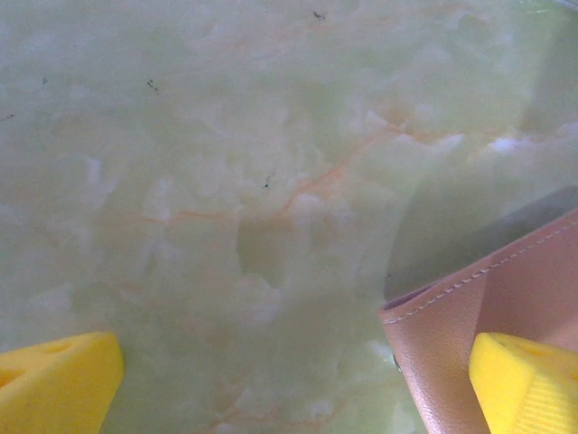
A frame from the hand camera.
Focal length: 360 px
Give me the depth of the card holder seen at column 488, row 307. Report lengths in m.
It's roughly 0.10 metres from the lens.
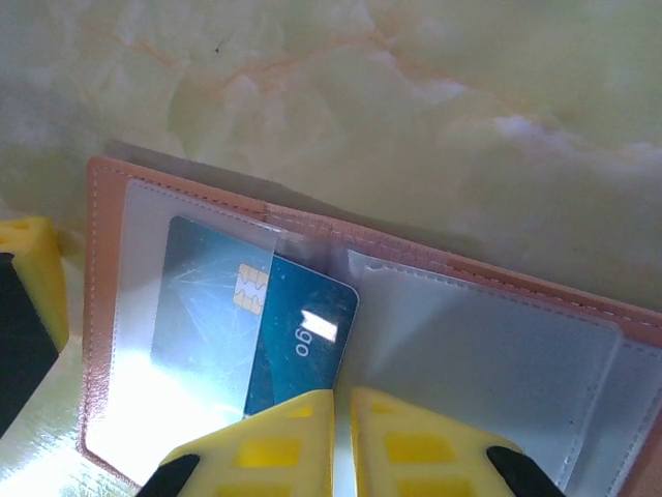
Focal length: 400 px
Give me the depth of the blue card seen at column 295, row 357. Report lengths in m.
It's roughly 0.10 metres from the lens.
